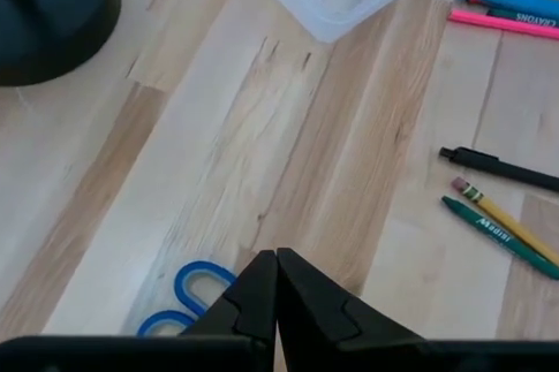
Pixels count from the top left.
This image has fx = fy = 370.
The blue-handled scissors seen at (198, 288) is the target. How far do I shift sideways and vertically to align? The move is 1.5 in left and 3.0 in down.
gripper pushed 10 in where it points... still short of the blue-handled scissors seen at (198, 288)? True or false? false
